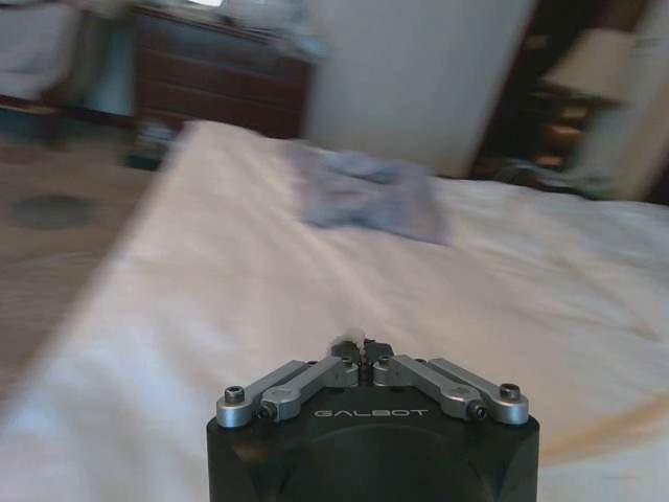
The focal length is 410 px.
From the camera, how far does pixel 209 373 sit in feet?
1.604

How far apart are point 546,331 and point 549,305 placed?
11.2 cm

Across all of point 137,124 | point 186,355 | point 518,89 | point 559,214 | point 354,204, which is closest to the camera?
point 186,355

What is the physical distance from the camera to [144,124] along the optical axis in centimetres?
270.7

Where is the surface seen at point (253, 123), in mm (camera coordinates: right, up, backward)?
(-577, 905, -2827)

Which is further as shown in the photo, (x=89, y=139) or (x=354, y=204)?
(x=89, y=139)

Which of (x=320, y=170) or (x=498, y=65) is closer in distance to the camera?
(x=320, y=170)

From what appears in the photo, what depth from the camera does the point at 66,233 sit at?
176.2 centimetres

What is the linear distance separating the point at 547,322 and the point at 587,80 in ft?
6.105

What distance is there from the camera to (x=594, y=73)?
207.2 centimetres

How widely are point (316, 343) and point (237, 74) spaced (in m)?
2.525

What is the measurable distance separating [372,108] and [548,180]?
168.4 centimetres

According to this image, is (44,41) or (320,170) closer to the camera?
(320,170)

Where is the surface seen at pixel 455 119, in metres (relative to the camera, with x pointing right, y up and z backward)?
(1.014, 1.171, -3.544)

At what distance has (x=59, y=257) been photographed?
63.50 inches

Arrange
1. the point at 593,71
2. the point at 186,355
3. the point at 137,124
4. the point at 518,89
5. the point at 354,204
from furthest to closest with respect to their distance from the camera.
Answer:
1. the point at 518,89
2. the point at 137,124
3. the point at 593,71
4. the point at 354,204
5. the point at 186,355

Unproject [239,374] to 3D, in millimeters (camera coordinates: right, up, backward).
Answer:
(-119, -145, -500)

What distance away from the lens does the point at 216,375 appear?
0.491 meters

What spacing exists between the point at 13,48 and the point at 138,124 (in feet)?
2.315

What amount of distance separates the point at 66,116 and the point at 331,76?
1993 millimetres

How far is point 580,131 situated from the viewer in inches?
90.44

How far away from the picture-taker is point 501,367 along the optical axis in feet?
2.131

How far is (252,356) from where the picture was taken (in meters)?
0.527
